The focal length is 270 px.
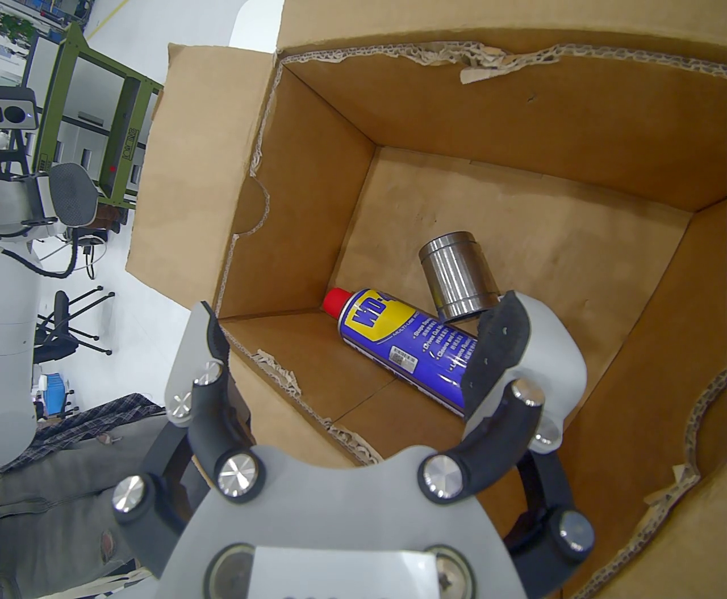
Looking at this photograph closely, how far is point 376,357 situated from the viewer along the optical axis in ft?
0.835

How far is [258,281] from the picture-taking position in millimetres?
266

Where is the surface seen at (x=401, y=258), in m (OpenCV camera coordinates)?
(0.054, -0.035, 0.305)

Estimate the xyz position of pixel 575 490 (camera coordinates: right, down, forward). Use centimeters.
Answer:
(14.0, 12.6, 15.5)

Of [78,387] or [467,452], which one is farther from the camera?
[78,387]

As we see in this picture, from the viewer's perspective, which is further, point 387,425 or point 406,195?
point 406,195

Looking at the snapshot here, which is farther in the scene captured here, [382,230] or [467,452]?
[382,230]

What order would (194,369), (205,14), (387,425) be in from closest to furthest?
1. (194,369)
2. (387,425)
3. (205,14)

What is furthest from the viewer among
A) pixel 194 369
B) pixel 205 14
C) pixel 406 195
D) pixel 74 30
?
pixel 205 14

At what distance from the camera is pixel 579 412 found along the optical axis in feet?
0.694

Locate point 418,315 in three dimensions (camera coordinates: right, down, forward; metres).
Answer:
(0.060, 0.024, 0.251)

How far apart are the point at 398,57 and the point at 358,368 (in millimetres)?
233

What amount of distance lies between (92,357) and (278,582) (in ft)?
11.802

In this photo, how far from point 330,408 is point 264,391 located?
5.1cm

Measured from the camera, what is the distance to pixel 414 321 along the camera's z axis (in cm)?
24.3

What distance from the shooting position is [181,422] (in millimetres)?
75

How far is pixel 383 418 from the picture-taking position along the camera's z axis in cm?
19.8

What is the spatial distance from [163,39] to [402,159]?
10.690 ft

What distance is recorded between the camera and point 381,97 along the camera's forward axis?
199mm

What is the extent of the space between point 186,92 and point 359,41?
6.51 inches

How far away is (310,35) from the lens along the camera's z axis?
0.169m

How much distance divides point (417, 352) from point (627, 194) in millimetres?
209

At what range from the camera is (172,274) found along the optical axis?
0.252 metres
